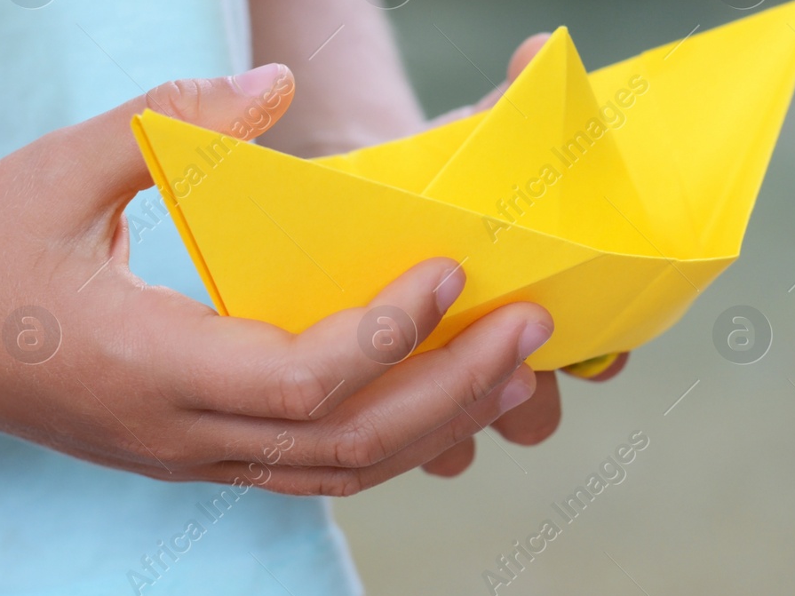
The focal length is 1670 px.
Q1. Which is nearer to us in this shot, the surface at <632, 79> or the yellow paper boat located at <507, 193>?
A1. the yellow paper boat located at <507, 193>

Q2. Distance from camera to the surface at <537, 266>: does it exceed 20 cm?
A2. yes

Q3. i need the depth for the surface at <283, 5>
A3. 47.5 cm

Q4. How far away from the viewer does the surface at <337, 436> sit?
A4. 33.8 cm

